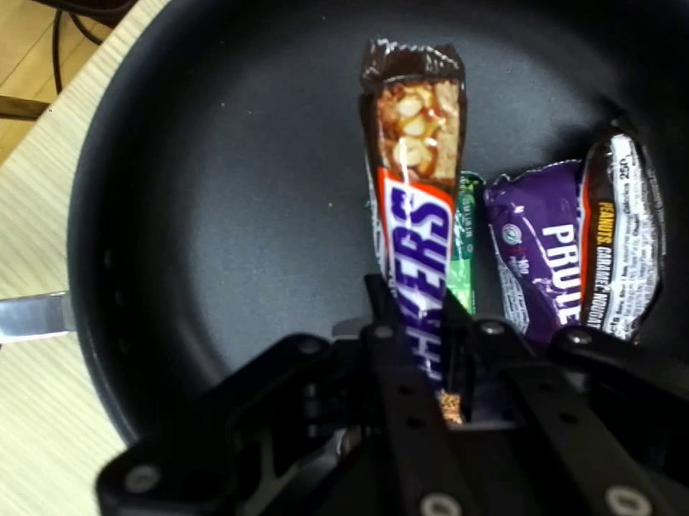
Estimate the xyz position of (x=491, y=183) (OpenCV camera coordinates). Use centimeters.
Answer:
(6.4, -3.3, 23.6)

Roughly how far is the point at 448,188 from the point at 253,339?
0.156 m

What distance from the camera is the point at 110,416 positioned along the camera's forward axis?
211 millimetres

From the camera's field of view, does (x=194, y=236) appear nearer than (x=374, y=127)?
No

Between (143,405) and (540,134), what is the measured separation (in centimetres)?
21.7

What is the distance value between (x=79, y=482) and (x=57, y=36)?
890mm

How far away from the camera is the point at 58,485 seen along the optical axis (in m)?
0.288

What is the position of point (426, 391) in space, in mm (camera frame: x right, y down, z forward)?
(15, 24, 97)

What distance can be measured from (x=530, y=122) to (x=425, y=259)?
0.437 ft

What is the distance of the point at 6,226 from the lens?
256mm

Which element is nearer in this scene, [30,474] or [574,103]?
[574,103]

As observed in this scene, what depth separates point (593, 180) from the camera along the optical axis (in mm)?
225

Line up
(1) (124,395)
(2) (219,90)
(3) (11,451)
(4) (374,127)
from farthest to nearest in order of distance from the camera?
(3) (11,451) → (2) (219,90) → (1) (124,395) → (4) (374,127)

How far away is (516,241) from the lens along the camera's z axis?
0.229 meters

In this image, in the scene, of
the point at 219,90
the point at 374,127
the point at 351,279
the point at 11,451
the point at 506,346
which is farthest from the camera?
the point at 11,451

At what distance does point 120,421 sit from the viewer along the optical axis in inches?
8.34

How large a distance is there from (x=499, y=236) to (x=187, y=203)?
145mm

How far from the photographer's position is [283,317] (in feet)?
0.871

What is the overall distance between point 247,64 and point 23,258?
0.153m

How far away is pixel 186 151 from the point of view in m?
0.242

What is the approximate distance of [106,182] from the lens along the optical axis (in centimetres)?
20.4

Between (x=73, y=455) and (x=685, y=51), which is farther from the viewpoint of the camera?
(x=73, y=455)

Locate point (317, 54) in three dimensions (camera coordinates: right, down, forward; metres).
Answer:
(-0.012, -0.093, 0.238)
